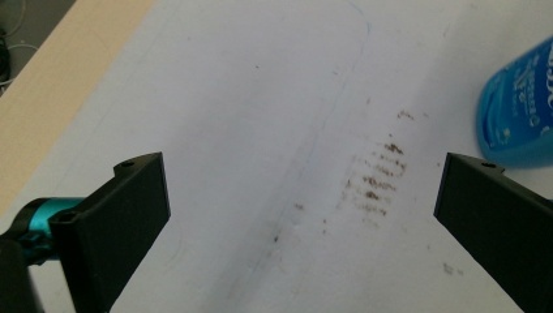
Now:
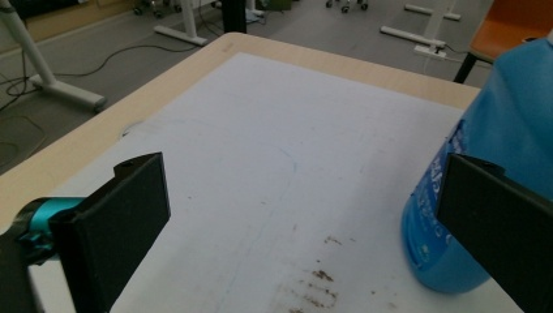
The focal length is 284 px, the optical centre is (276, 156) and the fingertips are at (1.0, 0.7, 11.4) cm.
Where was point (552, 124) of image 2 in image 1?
out of view
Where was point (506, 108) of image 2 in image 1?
out of view
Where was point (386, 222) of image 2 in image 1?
[462, 96]
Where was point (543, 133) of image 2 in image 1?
out of view
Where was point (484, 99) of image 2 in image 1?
out of view
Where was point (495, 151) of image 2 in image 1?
out of view
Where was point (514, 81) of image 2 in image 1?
out of view
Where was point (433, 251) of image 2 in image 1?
[516, 137]
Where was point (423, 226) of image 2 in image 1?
[513, 110]
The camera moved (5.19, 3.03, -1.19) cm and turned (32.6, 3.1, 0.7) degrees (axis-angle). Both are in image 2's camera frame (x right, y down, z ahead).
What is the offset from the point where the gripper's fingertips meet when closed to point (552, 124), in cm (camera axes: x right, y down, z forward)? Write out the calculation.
Match in image 1: out of view, so can't triangulate
Depth ~ 12.1 cm
Right of the camera = (x - centre x) * depth / focal length = (552 - 276) * 12.1 / 284 = 11.8 cm
Down from the camera = (y - centre y) * depth / focal length = (124 - 156) * 12.1 / 284 = -1.4 cm
Offset = (right, down, depth) - fingertips = (11.8, -1.4, 12.1) - (1.0, 0.7, 11.4) = (10.8, -2.1, 0.7) cm
Is that point where the fingertips would close? no
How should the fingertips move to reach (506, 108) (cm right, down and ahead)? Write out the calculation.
Match in image 1: out of view, so can't triangulate
Depth ~ 14.1 cm
Right of the camera ~ 11.6 cm
Down from the camera ~ -2.4 cm
Offset = (right, down, depth) - fingertips = (11.6, -2.4, 14.1) - (1.0, 0.7, 11.4) = (10.6, -3.1, 2.7) cm
Is that point where the fingertips would close? no
